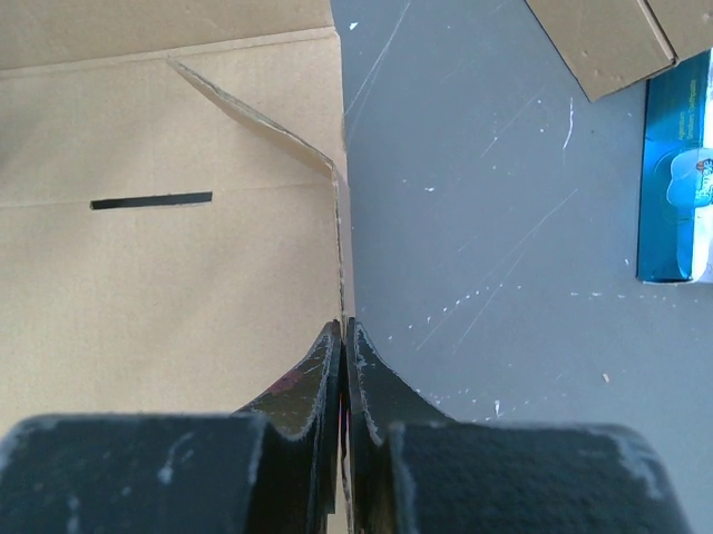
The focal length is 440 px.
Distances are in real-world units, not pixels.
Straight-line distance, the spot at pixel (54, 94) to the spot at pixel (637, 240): 407 mm.
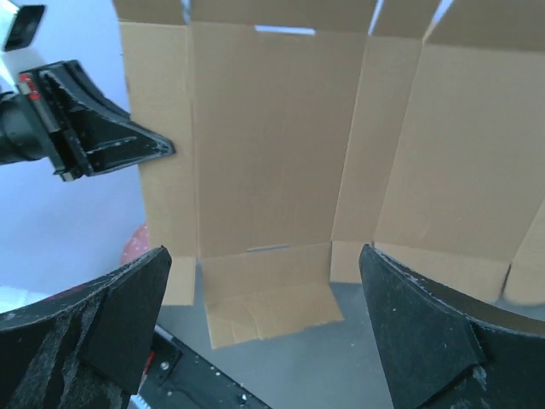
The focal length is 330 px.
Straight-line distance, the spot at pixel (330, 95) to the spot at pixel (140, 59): 180 mm.
